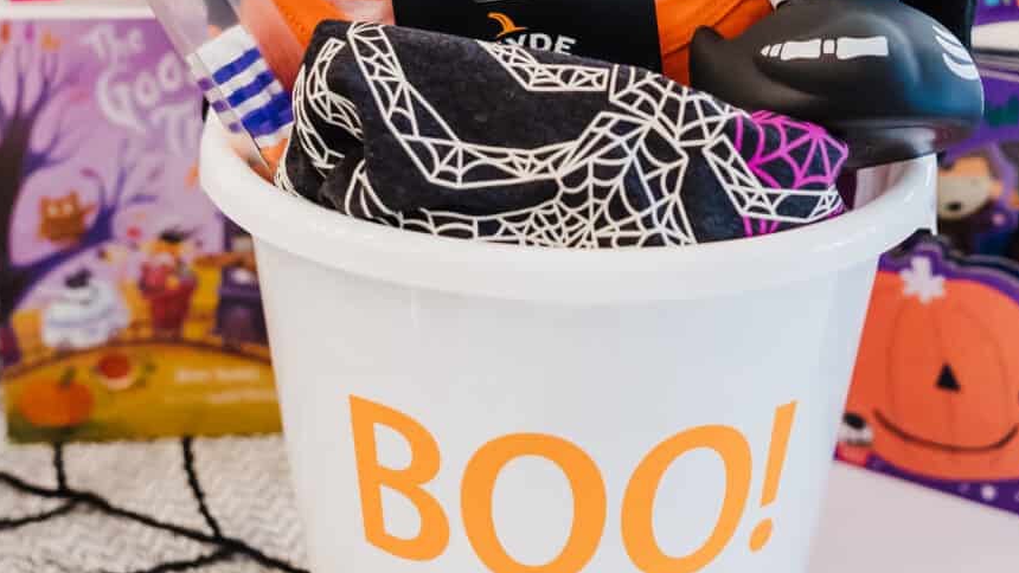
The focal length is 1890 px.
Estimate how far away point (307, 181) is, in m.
0.61
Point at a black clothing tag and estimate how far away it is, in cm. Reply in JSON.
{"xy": [545, 4], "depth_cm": 65.0}
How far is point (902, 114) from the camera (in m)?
0.60
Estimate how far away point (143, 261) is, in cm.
81.6
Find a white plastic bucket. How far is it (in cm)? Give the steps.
Position in the image: (557, 440)
Edges: (288, 426), (834, 440)
Apparent size = √((834 - 288)² + (440 - 426)²) = 546 px
Real size ≈ 17.6 cm
Depth = focal length × real size / apparent size = 1890 × 17.6 / 546 = 60.9 cm
